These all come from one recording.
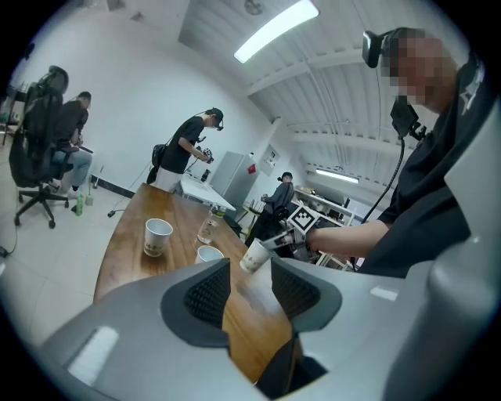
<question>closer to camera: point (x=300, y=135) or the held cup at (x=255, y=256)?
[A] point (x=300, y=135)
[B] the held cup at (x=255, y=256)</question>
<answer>B</answer>
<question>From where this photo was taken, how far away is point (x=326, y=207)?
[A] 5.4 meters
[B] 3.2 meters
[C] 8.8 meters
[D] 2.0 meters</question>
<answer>B</answer>
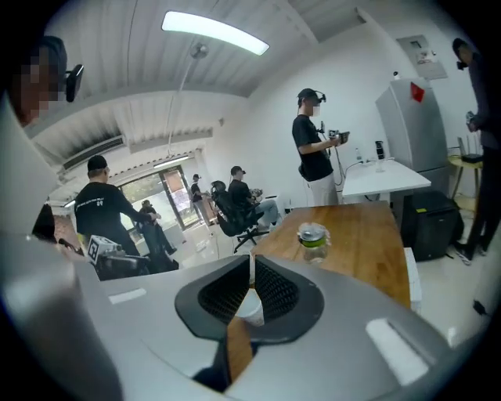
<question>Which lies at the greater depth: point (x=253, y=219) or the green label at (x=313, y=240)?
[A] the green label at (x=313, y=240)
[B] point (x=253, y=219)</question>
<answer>B</answer>
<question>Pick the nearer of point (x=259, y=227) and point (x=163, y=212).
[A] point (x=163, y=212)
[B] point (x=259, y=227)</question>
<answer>B</answer>
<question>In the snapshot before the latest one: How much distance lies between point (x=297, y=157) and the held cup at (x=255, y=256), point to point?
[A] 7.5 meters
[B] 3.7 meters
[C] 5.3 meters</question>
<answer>B</answer>
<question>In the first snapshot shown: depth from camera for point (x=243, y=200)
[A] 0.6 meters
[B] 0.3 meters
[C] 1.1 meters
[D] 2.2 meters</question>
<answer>D</answer>
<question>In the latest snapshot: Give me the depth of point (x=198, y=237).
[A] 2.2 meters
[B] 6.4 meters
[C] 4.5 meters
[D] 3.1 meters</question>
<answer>D</answer>
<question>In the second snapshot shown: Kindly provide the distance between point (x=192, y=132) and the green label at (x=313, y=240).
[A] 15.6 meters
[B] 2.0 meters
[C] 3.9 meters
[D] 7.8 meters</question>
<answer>C</answer>
